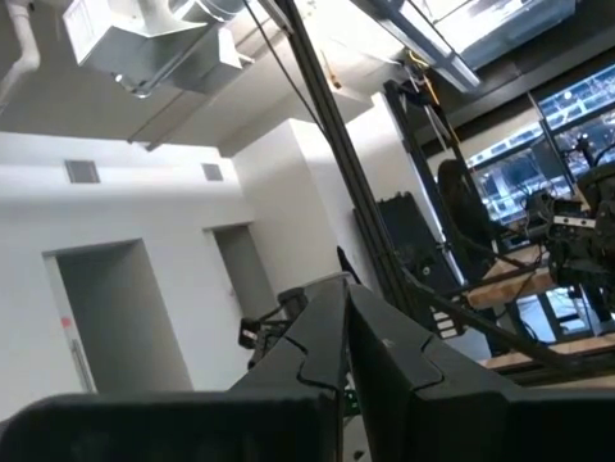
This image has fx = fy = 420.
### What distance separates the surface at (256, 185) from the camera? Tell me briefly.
The camera sees the surface at (256, 185) at a depth of 4.537 m.

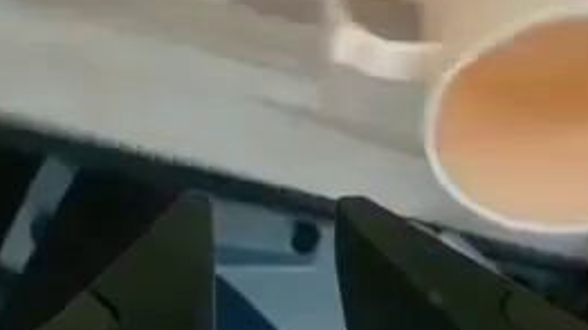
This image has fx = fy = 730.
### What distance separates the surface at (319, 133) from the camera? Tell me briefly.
The camera sees the surface at (319, 133) at a depth of 0.321 m.

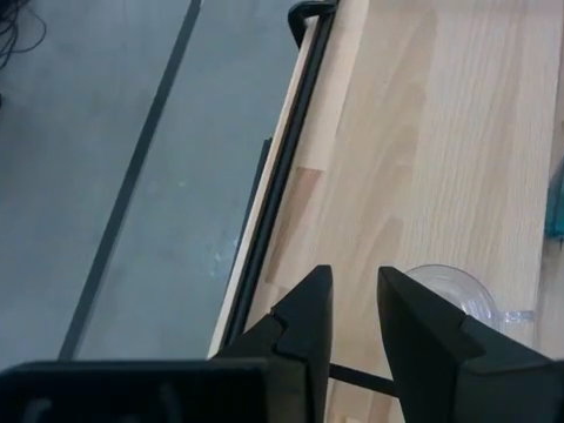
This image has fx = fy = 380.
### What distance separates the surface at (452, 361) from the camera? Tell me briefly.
The camera sees the surface at (452, 361) at a depth of 0.056 m.

